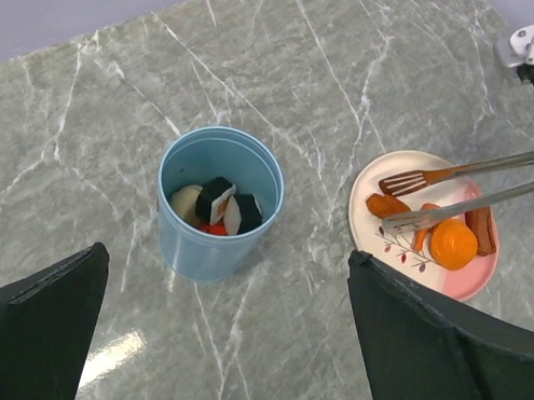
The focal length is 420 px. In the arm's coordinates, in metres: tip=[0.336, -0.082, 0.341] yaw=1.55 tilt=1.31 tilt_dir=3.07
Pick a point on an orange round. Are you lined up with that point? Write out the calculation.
Orange round: pixel (454, 243)
Going straight down, the gripper lands at: (185, 352)
Error right in the picture ≈ 0.312 m
Error up in the picture ≈ 0.131 m
Picture right, in the arm's axes = (cos(yaw), sin(yaw)) = (cos(1.55), sin(1.55)) = (0.021, 1.000)
Picture up, in the arm's axes = (-sin(yaw), cos(yaw)) = (-1.000, 0.021)
Move = error right * picture right + error up * picture up = 0.312 * (0.021, 1.000) + 0.131 * (-1.000, 0.021) = (-0.124, 0.315) m
Target = tip + move = (0.336, -0.082) + (-0.124, 0.315) = (0.212, 0.233) m
Distance to move = sqrt((-0.124)^2 + 0.315^2) = 0.339 m
Lined up (within 0.02 m)? 0.339 >= 0.02, so no
